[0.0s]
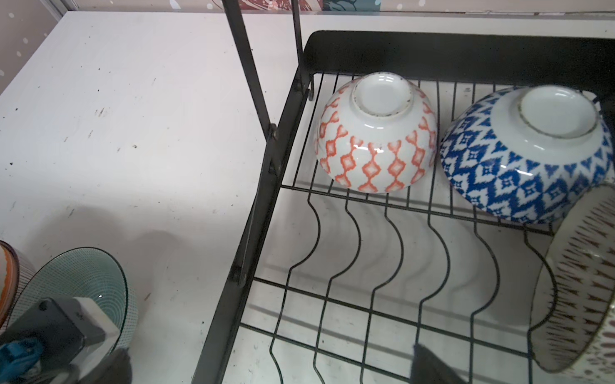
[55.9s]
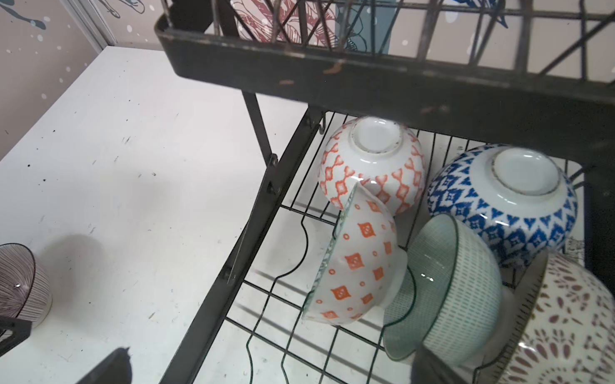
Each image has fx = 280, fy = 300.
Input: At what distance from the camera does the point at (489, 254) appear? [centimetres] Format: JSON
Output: {"answer_cm": 19.7}
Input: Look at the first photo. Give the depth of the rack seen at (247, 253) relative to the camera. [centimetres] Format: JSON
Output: {"answer_cm": 21.2}
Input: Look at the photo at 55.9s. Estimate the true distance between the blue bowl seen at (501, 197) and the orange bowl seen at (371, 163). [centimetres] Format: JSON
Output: {"answer_cm": 10.4}
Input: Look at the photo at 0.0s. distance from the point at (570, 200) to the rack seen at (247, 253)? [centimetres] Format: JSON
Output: {"answer_cm": 24.1}
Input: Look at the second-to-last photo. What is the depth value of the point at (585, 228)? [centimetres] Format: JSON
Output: {"answer_cm": 22.6}
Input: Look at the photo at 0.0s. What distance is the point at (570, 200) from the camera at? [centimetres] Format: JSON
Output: {"answer_cm": 23.2}
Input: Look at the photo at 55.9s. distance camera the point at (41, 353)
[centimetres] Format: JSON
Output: {"answer_cm": 27.5}
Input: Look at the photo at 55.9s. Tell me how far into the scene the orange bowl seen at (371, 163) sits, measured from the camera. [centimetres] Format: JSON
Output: {"answer_cm": 27.4}
